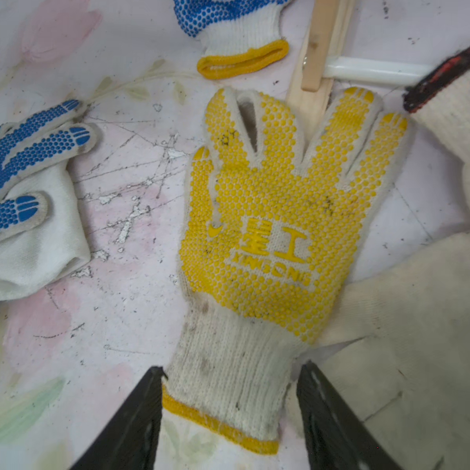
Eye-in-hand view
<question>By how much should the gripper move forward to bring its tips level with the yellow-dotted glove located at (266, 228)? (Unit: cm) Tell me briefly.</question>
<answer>It's 7.8 centimeters.</answer>
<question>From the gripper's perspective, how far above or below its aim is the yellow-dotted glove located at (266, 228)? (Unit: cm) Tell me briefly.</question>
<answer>1.9 centimeters up.</answer>
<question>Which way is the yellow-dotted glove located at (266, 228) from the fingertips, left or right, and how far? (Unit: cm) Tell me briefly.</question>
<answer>2.1 centimeters right, roughly.</answer>
